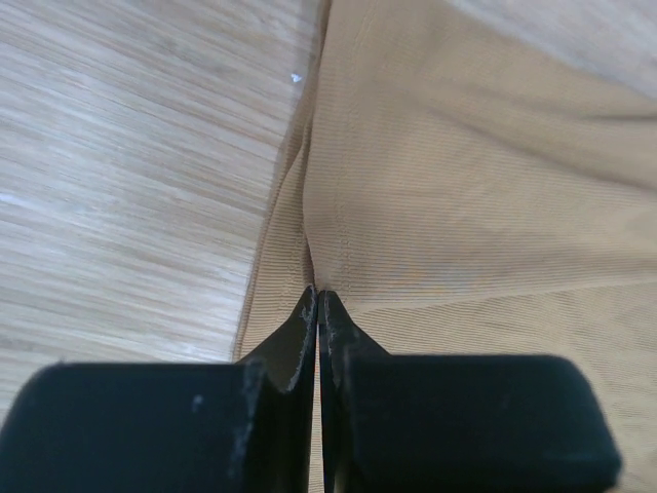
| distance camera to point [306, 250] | 178 millimetres |
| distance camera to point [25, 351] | 173 millimetres |
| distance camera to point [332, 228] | 175 millimetres |
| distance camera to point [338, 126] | 163 millimetres |
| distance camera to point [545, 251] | 203 millimetres |
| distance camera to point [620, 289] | 227 millimetres |
